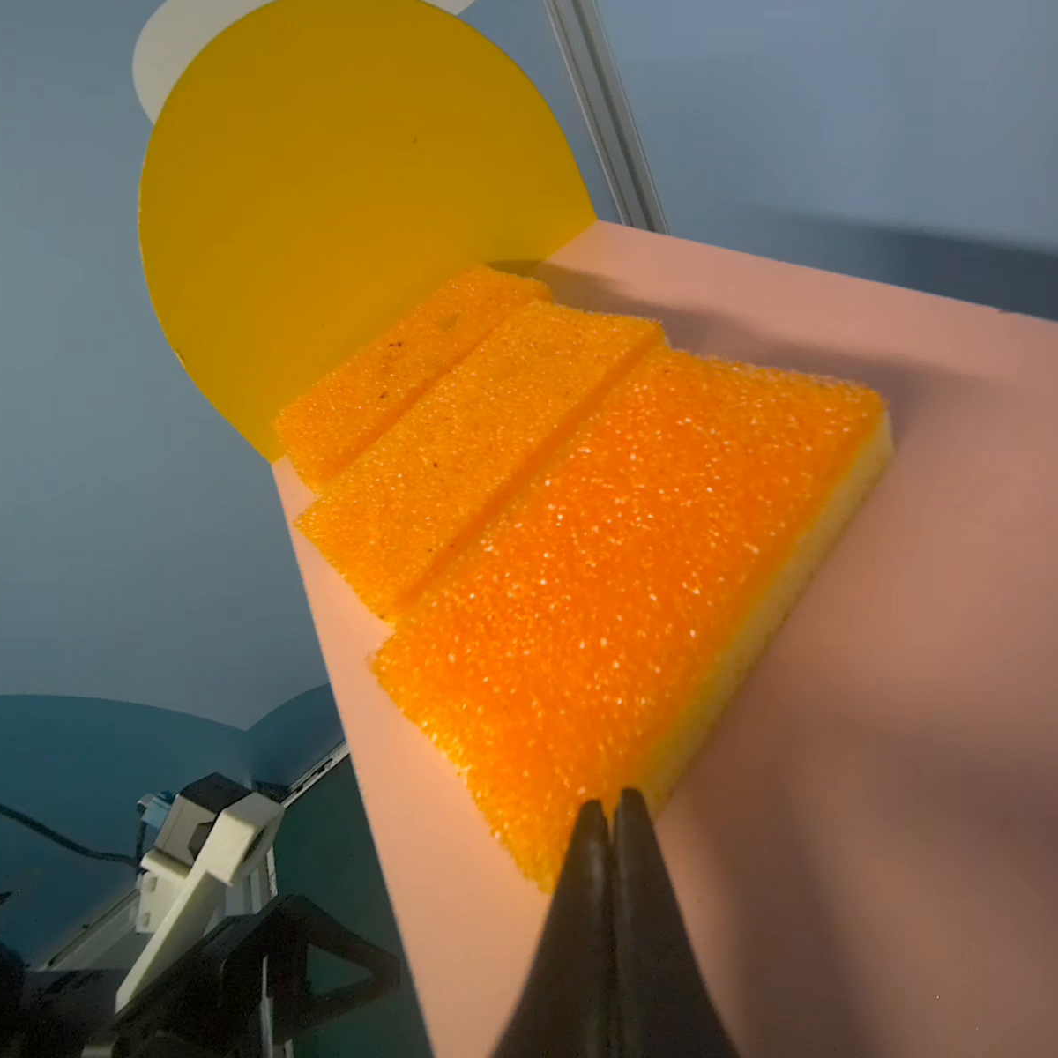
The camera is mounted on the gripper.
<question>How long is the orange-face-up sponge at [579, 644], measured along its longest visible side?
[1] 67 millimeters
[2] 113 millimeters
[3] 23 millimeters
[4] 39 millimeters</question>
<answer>2</answer>
